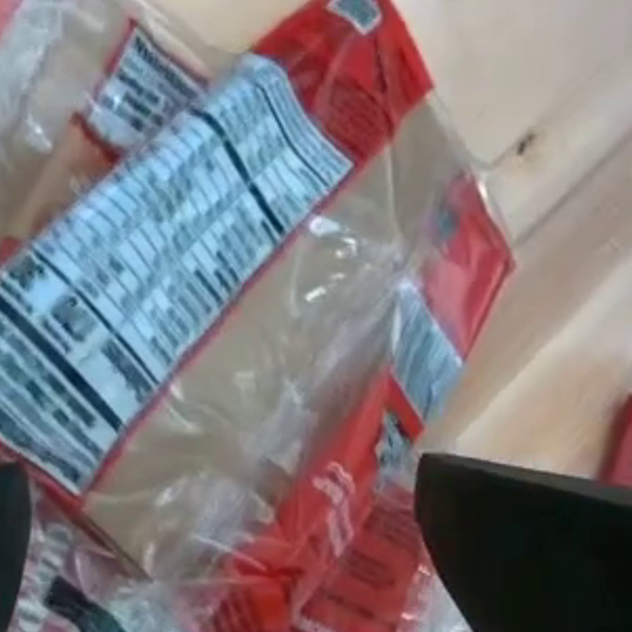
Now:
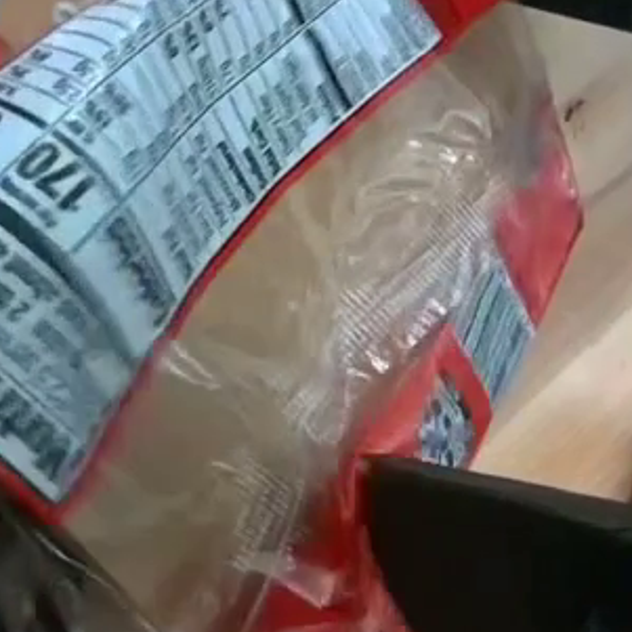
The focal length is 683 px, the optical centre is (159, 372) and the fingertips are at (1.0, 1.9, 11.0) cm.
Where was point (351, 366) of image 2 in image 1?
[302, 410]
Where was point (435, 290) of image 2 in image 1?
[371, 345]
